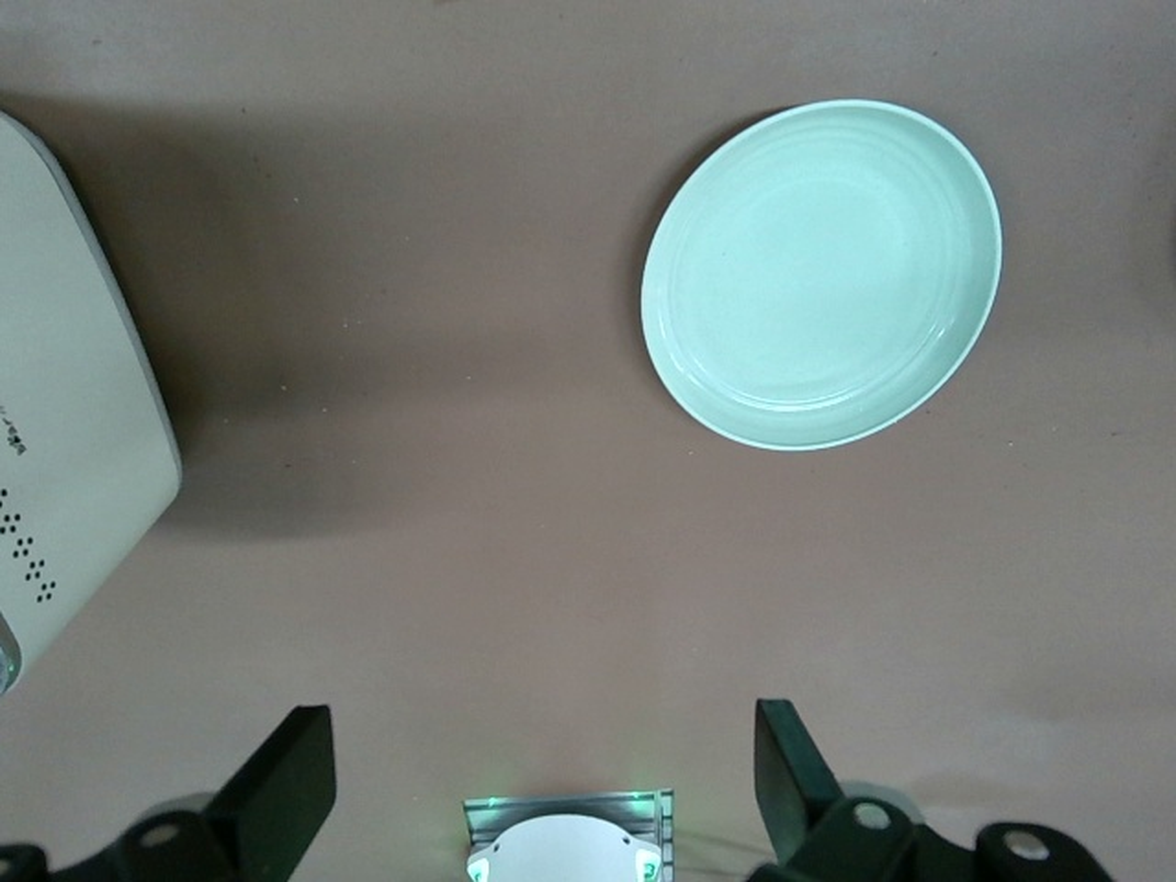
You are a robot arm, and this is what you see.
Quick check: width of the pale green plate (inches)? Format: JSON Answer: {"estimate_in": 7.8}
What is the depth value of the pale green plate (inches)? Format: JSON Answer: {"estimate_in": 15.8}
